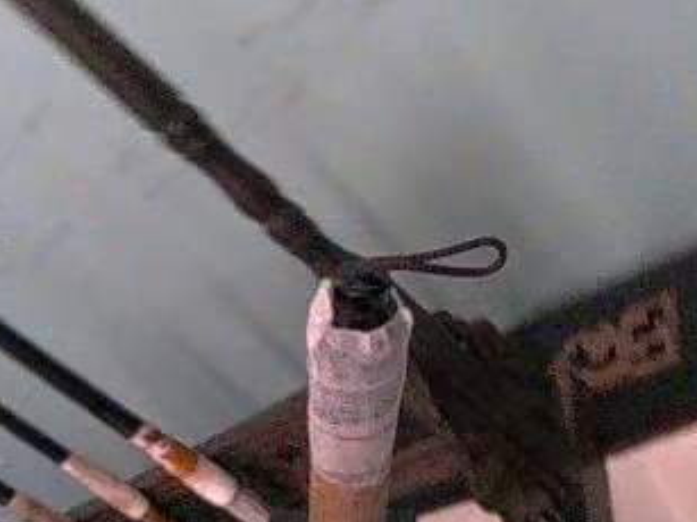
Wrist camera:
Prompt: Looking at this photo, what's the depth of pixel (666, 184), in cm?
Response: 36.7 cm

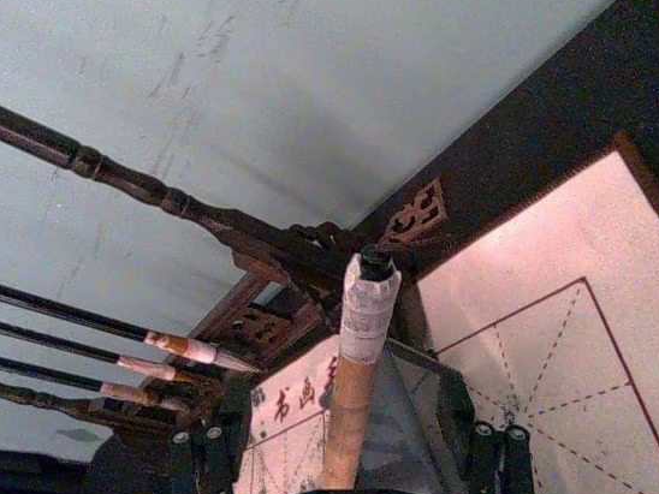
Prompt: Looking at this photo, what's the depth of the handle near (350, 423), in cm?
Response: 16.7 cm

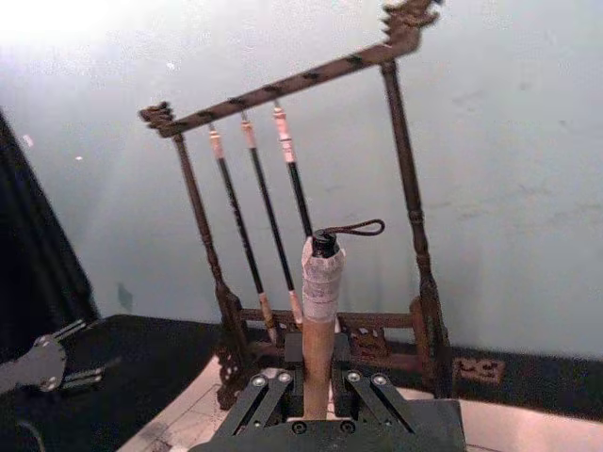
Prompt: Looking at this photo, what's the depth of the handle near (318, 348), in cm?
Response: 14.0 cm

